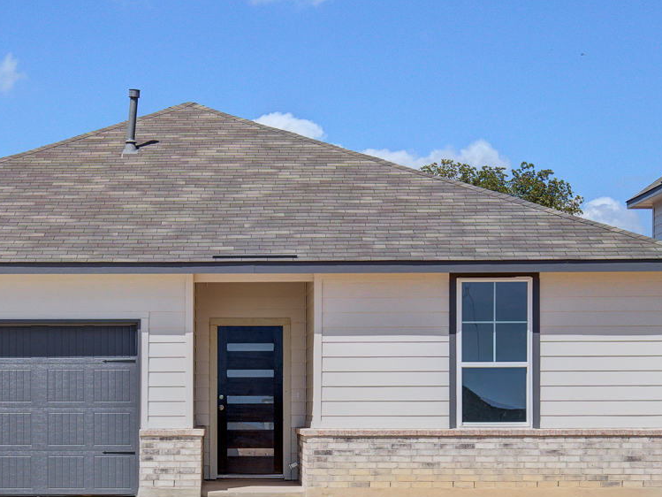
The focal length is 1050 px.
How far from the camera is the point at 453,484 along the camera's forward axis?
12.9 metres

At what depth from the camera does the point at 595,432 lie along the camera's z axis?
1322cm

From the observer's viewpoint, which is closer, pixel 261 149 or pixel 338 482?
pixel 338 482

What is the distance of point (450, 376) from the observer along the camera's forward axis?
1308cm

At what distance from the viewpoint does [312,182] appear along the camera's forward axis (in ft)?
49.3

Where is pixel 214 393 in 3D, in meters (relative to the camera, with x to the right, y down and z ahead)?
(-1.61, 2.01, 14.45)

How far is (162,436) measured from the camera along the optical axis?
1248 centimetres

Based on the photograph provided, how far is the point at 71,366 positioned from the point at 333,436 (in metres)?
3.31

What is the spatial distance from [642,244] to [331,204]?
12.8ft

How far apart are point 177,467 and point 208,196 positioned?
3820 millimetres

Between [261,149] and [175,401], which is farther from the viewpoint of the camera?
[261,149]

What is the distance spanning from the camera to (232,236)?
13170 mm

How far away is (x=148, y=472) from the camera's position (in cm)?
1250

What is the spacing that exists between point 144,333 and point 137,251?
101 cm

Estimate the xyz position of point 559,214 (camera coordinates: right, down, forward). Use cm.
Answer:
(300, -45, 1458)

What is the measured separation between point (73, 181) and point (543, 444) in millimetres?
7189

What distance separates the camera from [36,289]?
1252 cm

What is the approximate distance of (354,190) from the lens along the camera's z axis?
14.8m

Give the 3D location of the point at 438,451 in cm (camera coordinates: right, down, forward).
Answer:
(128, 245, 1295)

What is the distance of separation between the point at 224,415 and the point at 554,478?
440 centimetres

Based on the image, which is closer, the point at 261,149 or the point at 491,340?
the point at 491,340
